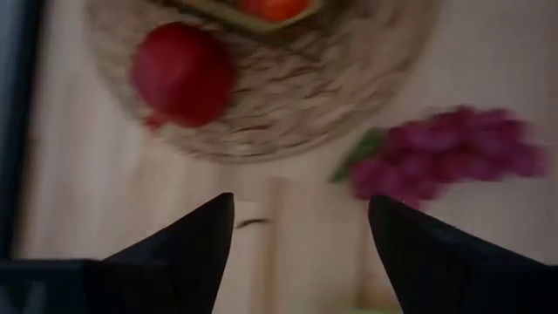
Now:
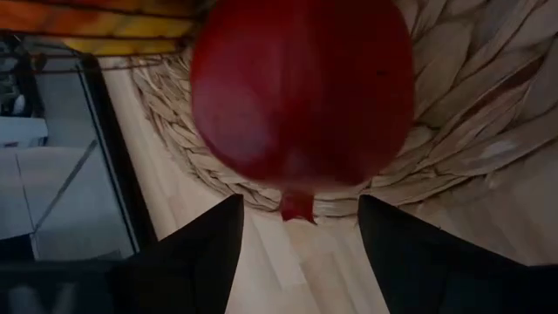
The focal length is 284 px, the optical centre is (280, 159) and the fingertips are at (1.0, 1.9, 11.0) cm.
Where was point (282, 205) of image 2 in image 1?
[150, 117]
